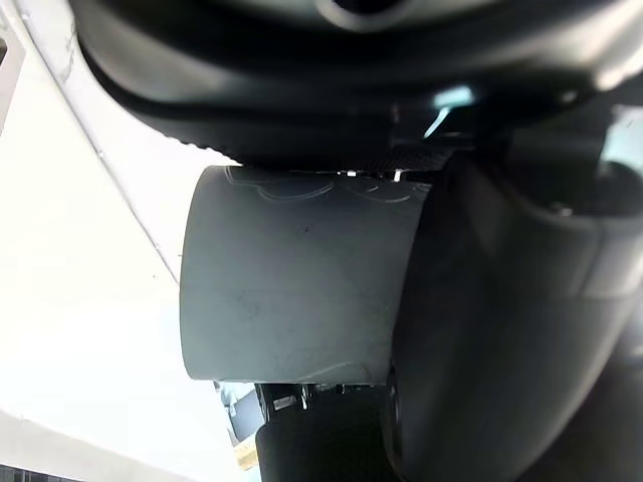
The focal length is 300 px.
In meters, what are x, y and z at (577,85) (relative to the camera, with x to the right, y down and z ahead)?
(0.034, -0.024, 0.042)

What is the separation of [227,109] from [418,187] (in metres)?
0.052

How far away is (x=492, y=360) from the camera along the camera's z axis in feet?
0.164

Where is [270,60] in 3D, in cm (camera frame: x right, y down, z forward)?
(-0.9, -2.9, 4.4)

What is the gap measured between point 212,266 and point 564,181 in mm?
70

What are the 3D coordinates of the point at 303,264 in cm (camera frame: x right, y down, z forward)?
(-0.8, 0.2, 7.3)

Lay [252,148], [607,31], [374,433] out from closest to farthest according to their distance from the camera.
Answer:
[607,31] → [252,148] → [374,433]

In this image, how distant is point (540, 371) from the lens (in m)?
0.047

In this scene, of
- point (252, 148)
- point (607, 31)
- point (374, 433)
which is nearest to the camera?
point (607, 31)

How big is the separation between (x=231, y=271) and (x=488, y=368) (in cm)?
5.7

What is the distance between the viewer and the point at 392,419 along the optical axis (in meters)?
0.072

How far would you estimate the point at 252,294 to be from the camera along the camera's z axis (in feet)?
0.237

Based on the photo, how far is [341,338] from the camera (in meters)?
0.074

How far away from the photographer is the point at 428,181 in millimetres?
87

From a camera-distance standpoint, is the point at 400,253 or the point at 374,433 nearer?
the point at 400,253

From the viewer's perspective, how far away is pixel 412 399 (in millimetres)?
65

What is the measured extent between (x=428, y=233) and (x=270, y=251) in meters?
0.037

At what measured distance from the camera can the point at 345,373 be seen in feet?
0.253

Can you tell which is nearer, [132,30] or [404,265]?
[132,30]

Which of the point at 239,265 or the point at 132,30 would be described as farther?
the point at 239,265

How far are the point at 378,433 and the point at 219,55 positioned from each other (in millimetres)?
138

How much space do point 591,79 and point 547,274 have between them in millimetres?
28

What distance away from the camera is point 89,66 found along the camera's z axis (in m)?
0.050
